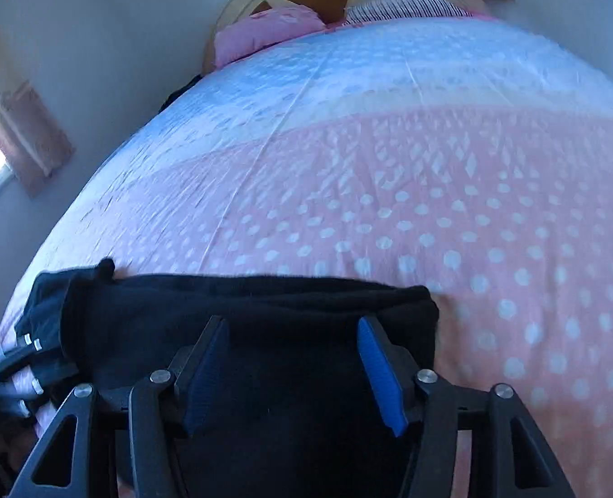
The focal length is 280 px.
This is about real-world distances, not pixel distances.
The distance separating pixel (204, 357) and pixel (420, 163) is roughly eight inches.
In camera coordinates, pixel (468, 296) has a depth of four inches.
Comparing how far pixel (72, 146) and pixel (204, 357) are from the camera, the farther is pixel (72, 146).
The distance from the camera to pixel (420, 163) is eight inches.
